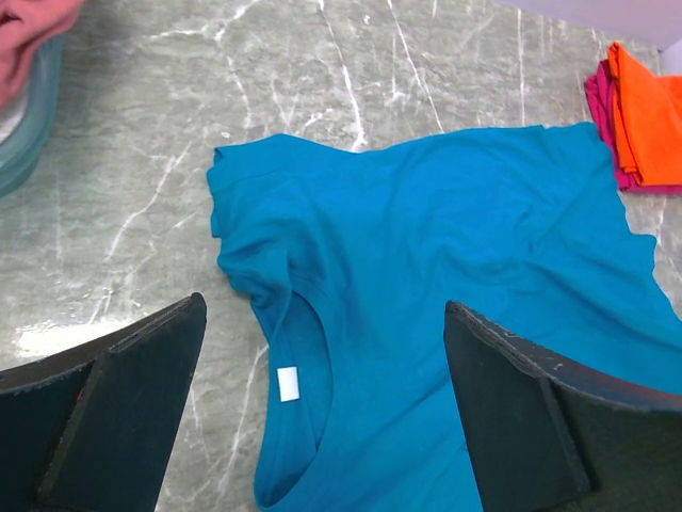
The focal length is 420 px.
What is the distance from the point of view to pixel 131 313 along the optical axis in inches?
12.95

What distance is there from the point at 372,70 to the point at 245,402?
39.1 centimetres

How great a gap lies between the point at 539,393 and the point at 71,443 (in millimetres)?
88

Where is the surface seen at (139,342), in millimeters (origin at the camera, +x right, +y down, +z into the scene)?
(-49, 21, 101)

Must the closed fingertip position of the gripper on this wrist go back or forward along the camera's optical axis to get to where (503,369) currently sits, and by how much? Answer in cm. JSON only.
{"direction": "back", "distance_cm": 5.5}

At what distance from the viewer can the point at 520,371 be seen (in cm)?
8.6

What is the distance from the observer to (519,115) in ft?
1.848

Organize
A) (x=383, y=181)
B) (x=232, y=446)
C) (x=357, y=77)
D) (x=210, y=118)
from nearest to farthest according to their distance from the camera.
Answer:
(x=232, y=446), (x=210, y=118), (x=383, y=181), (x=357, y=77)

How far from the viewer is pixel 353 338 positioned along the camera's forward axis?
0.372 meters

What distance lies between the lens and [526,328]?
17.96 inches

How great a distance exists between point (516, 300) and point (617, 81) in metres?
0.381

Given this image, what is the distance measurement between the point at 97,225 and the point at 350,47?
34.3 cm

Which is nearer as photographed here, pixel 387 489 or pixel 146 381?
pixel 146 381

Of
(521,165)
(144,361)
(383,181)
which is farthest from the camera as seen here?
(521,165)

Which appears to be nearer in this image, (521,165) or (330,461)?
(330,461)

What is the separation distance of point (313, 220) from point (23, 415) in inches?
12.43

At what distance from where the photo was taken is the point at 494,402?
0.100 meters

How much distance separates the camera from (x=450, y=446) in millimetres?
364

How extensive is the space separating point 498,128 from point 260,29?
31.2cm

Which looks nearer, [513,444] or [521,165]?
[513,444]

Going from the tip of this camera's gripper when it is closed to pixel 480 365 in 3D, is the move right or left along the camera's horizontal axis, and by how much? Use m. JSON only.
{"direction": "right", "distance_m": 0.043}

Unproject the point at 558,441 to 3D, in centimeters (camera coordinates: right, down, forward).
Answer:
(3.7, 3.1, 7.0)

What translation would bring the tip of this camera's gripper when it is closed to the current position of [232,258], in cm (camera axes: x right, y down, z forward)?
(-8.2, -1.8, 19.4)

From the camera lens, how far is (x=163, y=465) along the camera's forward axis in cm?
11.8

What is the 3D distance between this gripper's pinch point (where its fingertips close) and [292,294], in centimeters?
21.9

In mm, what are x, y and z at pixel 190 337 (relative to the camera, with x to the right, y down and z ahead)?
(-49, 26, 135)

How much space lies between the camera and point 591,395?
6.7cm
